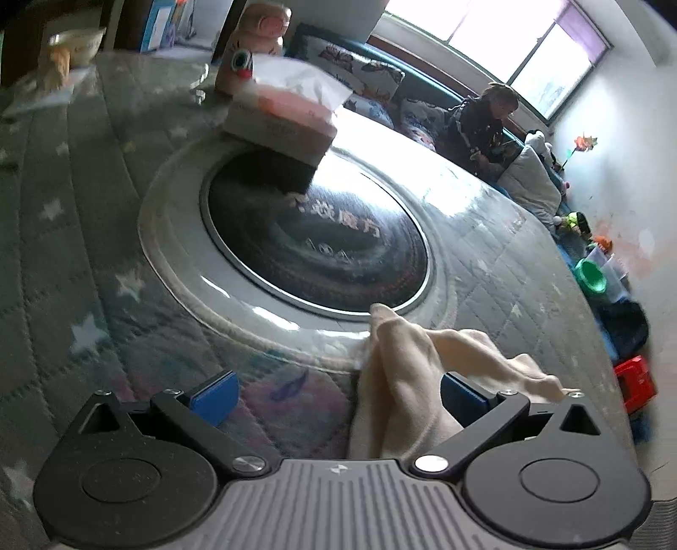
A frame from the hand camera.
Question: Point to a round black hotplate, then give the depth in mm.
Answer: x=317, y=237, 255 mm

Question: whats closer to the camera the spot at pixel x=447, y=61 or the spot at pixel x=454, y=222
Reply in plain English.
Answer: The nearer one is the spot at pixel x=454, y=222.

